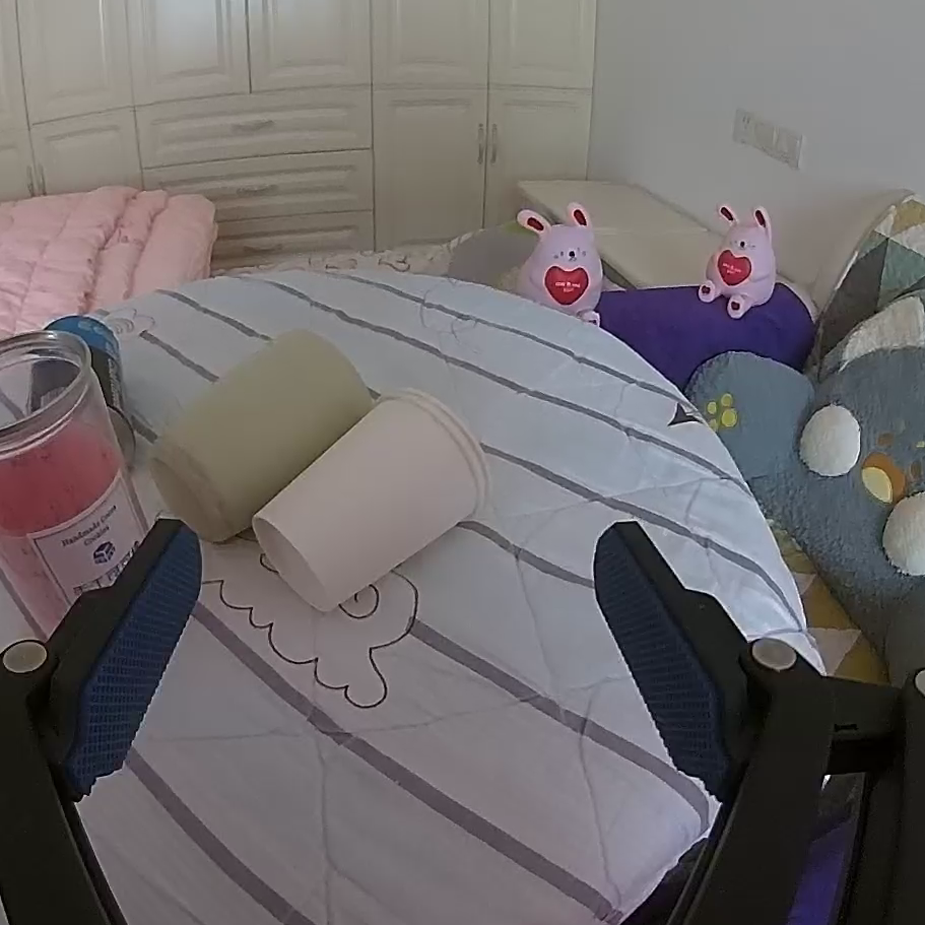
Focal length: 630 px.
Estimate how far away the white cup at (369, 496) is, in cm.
27.5
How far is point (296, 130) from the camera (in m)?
1.939
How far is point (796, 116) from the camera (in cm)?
107.1
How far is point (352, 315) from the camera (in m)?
0.511
